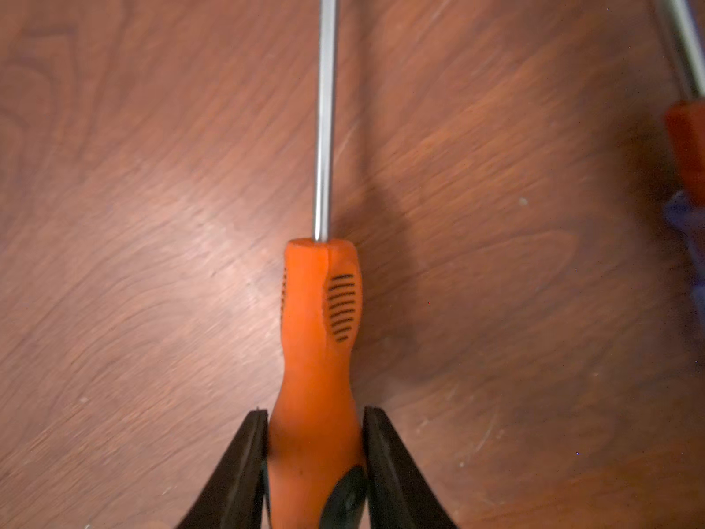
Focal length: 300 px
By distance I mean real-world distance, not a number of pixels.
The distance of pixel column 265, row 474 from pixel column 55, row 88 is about 13.1 cm.
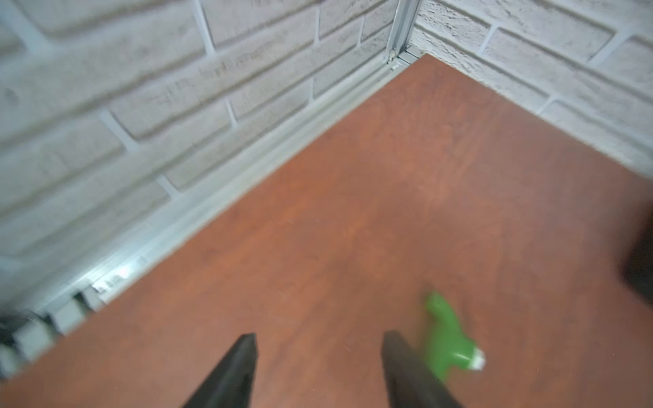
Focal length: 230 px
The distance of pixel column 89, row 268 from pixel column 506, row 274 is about 48.1 cm.
